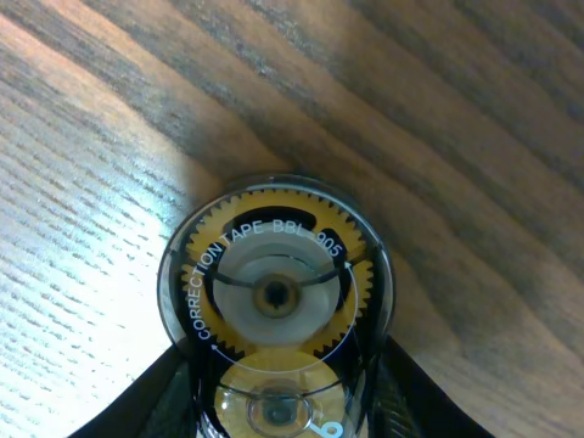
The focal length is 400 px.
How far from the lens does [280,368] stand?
7.8 cm

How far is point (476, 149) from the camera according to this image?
8.7 cm

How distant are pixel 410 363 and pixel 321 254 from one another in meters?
0.028

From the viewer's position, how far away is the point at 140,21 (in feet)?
0.259

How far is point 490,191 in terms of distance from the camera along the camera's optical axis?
9.0 cm

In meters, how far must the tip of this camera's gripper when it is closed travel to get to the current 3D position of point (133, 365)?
0.036

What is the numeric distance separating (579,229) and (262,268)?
0.242 ft

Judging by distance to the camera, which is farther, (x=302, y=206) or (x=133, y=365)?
(x=133, y=365)

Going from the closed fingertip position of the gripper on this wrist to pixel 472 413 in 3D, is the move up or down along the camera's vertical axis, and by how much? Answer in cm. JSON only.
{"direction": "down", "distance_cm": 1.7}

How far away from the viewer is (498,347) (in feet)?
0.328

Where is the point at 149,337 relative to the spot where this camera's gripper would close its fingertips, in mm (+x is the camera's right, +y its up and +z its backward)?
(-31, 4, -2)

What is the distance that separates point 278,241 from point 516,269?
59 mm

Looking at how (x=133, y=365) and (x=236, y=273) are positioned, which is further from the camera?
(x=133, y=365)

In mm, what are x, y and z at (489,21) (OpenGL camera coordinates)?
(40, 40, -81)

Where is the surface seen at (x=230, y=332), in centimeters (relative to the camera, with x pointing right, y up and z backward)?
(-1.2, -2.3, -7.9)

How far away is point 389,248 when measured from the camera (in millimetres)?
92

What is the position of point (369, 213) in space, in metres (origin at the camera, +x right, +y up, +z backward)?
(0.017, 0.001, -0.090)

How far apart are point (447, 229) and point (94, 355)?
3.62 inches

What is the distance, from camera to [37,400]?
102 millimetres

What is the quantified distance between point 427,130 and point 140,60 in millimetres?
62

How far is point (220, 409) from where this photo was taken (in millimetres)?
78

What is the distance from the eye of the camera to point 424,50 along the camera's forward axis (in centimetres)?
8.2

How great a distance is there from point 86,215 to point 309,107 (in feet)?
0.184

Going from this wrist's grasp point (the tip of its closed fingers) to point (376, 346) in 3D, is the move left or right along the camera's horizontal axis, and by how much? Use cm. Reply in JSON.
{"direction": "right", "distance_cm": 2.2}
